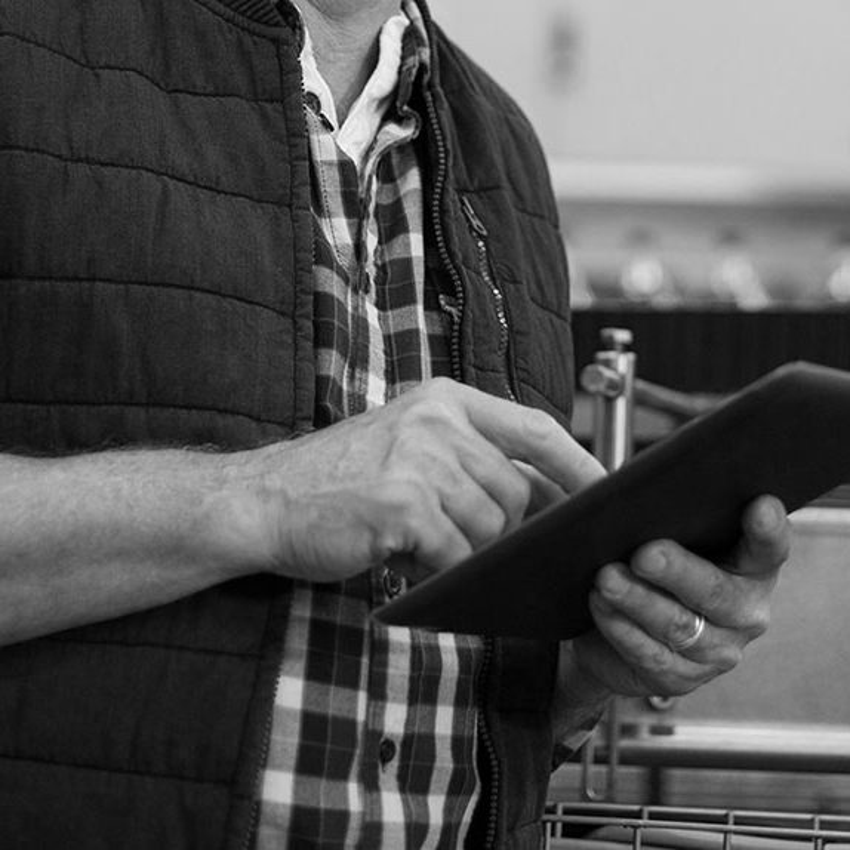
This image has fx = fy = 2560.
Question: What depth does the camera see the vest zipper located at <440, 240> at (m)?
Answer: 1.41 metres

